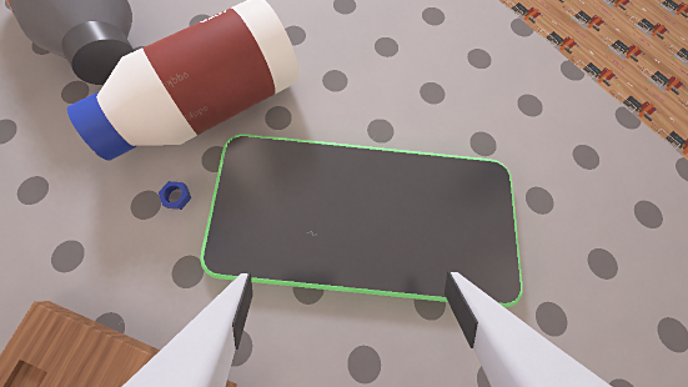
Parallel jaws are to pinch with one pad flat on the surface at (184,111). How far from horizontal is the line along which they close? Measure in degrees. 29 degrees
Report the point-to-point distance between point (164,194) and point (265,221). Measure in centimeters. 5.4 centimeters
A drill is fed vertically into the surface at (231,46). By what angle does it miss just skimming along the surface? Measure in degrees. 69 degrees
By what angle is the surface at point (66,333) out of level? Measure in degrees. 0 degrees
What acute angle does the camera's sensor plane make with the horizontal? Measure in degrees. 16 degrees
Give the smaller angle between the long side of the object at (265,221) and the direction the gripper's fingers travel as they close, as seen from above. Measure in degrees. 6 degrees
